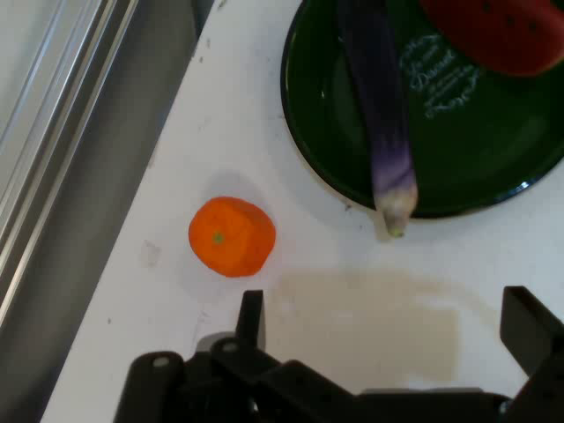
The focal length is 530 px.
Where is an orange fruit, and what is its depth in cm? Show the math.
Pixel: (231, 237)
Opposite edges: (194, 216), (268, 256)
Span in pixels = sqrt((268 - 194)^2 + (256 - 216)^2) = 84 px
Real span ≈ 6.6 cm
Depth = focal length * real span / span in pixels = 530 * 6.6 / 84 = 41.6 cm
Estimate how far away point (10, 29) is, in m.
0.562
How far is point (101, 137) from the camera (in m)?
0.627
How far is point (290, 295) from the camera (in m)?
0.427
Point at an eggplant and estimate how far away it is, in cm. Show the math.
Pixel: (382, 114)
Opposite edges: (364, 119), (405, 111)
Span in pixels = sqrt((405 - 364)^2 + (119 - 111)^2) = 42 px
Real span ≈ 3.0 cm
Depth = focal length * real span / span in pixels = 530 * 3.0 / 42 = 37.9 cm
